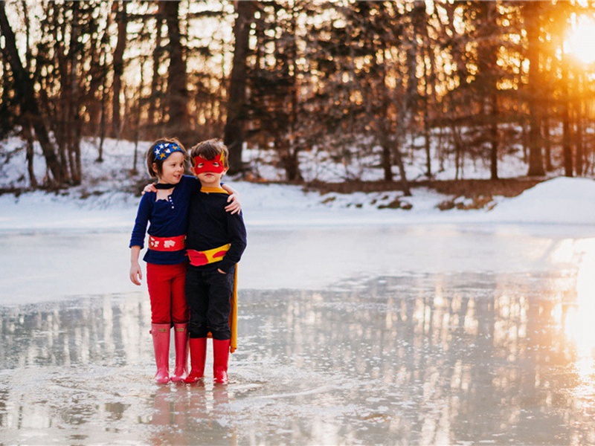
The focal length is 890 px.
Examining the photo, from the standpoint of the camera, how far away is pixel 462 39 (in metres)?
26.0

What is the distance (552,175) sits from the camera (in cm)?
3525

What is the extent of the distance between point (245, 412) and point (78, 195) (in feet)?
79.3

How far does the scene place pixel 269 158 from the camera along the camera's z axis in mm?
29578

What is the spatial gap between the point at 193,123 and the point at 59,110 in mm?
4379

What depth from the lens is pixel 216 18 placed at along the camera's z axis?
29.1 metres

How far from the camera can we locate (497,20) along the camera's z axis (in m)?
29.1

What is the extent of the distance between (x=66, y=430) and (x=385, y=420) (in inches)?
59.9

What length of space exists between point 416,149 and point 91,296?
64.2 ft

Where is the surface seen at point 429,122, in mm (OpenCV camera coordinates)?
(4030, -3076, 27234)

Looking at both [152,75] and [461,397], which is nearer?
[461,397]

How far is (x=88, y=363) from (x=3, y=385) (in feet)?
2.37

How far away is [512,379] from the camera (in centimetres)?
529

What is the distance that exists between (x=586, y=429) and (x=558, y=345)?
222cm

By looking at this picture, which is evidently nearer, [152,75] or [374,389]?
[374,389]

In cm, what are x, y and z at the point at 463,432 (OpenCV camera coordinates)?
(77, 98, 414)

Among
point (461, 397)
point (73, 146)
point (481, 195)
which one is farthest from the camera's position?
point (73, 146)

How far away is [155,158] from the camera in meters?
5.17

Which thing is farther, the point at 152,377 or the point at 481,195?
the point at 481,195

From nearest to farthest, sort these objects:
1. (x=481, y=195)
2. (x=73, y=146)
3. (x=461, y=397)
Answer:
(x=461, y=397), (x=481, y=195), (x=73, y=146)

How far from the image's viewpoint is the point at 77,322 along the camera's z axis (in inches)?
289

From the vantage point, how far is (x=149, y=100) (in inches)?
1074

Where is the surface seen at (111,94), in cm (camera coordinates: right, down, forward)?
(-605, -421, 2909)
